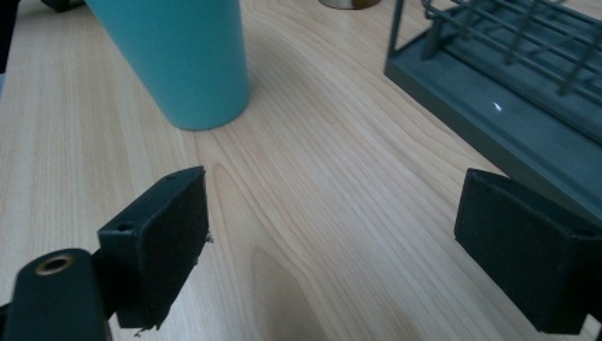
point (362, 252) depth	140 millimeters.
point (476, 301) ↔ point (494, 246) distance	62 millimeters.
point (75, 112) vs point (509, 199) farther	Point (75, 112).
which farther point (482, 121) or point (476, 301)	Point (482, 121).
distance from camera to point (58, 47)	279 millimeters.
